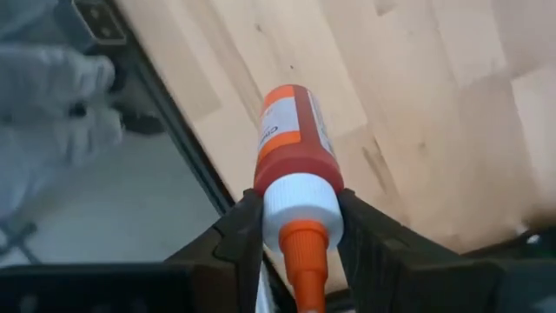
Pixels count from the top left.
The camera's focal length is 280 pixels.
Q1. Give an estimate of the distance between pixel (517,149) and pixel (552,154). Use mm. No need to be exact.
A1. 34 mm

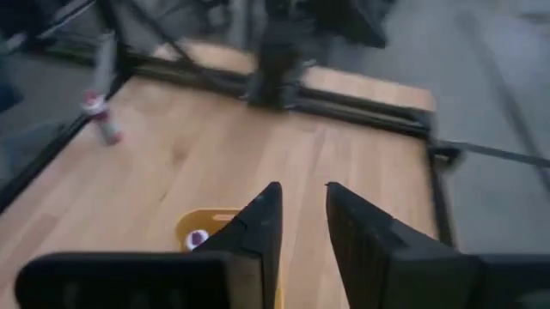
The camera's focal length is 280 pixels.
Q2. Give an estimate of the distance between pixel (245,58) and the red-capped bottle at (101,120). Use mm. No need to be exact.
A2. 401 mm

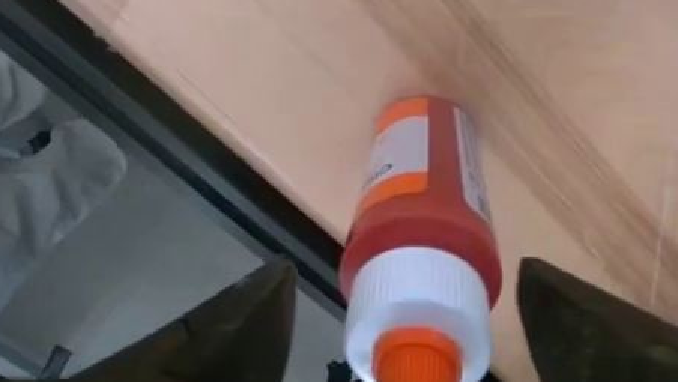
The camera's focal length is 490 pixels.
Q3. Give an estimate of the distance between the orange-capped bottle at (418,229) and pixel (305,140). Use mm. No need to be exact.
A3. 93 mm

